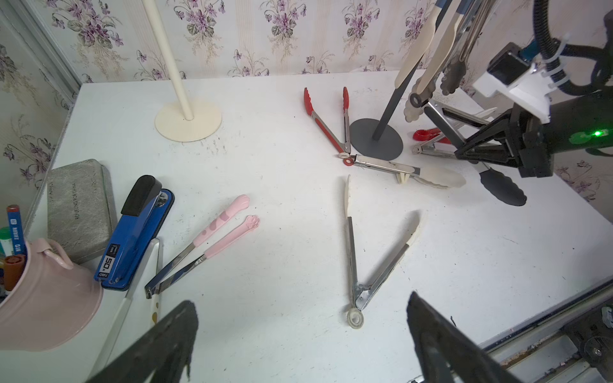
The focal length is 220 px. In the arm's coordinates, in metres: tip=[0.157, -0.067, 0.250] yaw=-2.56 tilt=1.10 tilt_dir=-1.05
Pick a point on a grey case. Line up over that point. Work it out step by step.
Grey case: pixel (81, 217)
Where the gripper would land: (280, 341)
Offset right in the picture ≈ -0.296 m
Offset up in the picture ≈ 0.135 m
Picture right, in the arm's axes = (cos(yaw), sin(yaw)) = (cos(-2.56), sin(-2.56)) = (-0.836, -0.549)
Picture up, in the arm's axes = (-sin(yaw), cos(yaw)) = (0.549, -0.836)
Move = offset right × picture right + offset up × picture up = -0.296 × (-0.836, -0.549) + 0.135 × (0.549, -0.836) = (0.322, 0.050) m
Goal = tip + move = (0.157, -0.067) + (0.322, 0.050) = (0.479, -0.017) m
Length of the move = √(0.322² + 0.050²) = 0.326 m
Already lined up (within 0.02 m)? 0.326 ≥ 0.02, so no
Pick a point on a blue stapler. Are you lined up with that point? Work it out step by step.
Blue stapler: pixel (150, 200)
Where the gripper would land: (280, 341)
Offset right in the picture ≈ -0.212 m
Offset up in the picture ≈ 0.164 m
Picture right, in the arm's axes = (cos(yaw), sin(yaw)) = (cos(-2.56), sin(-2.56)) = (-0.836, -0.549)
Picture up, in the arm's axes = (-sin(yaw), cos(yaw)) = (0.549, -0.836)
Move = offset right × picture right + offset up × picture up = -0.212 × (-0.836, -0.549) + 0.164 × (0.549, -0.836) = (0.267, -0.021) m
Goal = tip + move = (0.157, -0.067) + (0.267, -0.021) = (0.424, -0.088) m
Length of the move = √(0.267² + (-0.021)²) = 0.268 m
Lined up (within 0.02 m)? 0.268 ≥ 0.02, so no
